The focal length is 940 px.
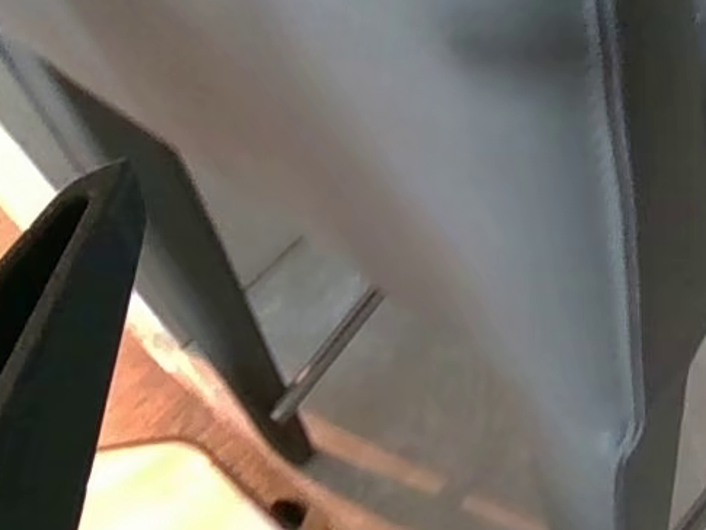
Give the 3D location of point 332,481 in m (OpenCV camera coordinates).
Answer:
(-0.015, 0.183, 0.813)

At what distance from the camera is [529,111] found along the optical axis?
0.151 metres

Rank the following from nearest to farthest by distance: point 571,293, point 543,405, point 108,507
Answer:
1. point 571,293
2. point 543,405
3. point 108,507

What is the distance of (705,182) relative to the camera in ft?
0.636

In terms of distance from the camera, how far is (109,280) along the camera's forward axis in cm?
10.9

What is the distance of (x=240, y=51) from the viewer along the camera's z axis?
21.6 centimetres

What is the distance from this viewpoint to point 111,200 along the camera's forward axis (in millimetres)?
111

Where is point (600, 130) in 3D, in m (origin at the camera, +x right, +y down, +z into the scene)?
(0.041, -0.022, 0.152)

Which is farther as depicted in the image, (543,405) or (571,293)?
(543,405)

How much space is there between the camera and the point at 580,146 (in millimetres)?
156

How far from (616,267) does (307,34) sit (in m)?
0.076

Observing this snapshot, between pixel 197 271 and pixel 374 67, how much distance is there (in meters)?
0.444

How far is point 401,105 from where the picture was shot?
17.5 cm

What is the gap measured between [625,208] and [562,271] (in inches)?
0.99

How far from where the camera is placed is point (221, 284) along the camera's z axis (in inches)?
24.68

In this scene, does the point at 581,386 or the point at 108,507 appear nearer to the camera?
the point at 581,386

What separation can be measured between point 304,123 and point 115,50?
0.102 m

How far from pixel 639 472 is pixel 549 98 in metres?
0.162

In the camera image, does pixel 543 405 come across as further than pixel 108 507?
No

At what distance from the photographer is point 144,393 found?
0.912 metres

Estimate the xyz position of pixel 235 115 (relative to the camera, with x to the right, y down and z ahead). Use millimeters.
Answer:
(-32, -41, 260)

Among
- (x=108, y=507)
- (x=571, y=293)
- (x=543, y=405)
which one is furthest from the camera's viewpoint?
(x=108, y=507)

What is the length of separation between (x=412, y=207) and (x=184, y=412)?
28.05 inches
